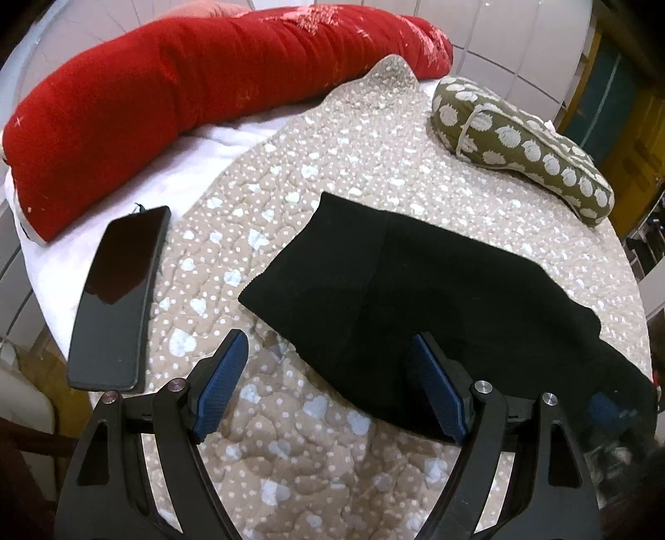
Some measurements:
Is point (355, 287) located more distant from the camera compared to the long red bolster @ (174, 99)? no
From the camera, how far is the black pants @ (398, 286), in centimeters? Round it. 15
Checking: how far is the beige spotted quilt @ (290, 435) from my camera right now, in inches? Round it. 5
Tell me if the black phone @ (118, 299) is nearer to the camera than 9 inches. yes
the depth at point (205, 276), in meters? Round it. 0.17
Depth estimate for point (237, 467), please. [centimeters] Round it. 10
